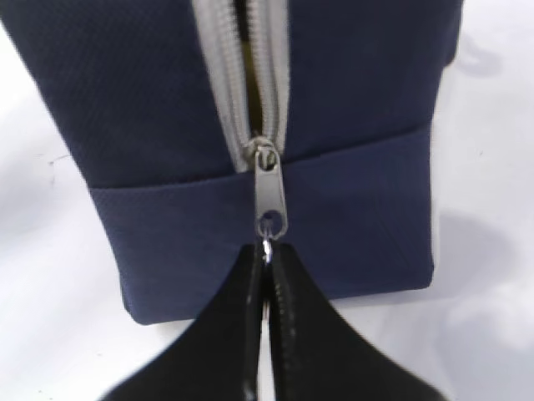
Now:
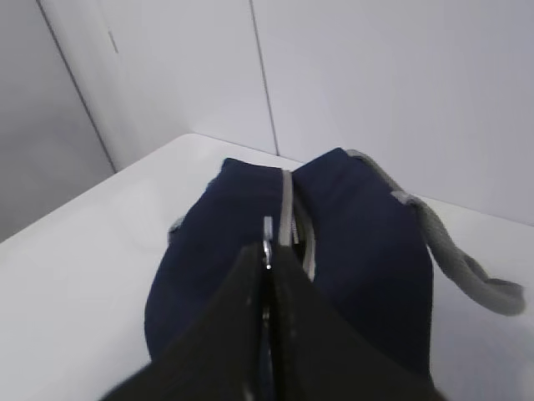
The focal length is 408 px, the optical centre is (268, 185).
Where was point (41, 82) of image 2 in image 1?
out of view
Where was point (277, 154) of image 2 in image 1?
out of view
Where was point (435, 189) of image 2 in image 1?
out of view
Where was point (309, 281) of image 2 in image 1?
on the gripper
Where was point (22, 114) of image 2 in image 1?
out of view
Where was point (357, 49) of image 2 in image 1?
out of view
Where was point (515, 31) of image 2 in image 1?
out of view
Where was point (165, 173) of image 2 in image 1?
out of view
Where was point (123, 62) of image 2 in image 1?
out of view
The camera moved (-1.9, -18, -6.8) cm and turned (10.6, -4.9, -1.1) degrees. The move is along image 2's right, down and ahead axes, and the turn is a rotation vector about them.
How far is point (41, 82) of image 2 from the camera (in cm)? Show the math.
In image 1: out of view, so can't triangulate
Depth ≈ 100.6 cm
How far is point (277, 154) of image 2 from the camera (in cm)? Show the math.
In image 1: out of view, so can't triangulate
Depth ≈ 71.9 cm
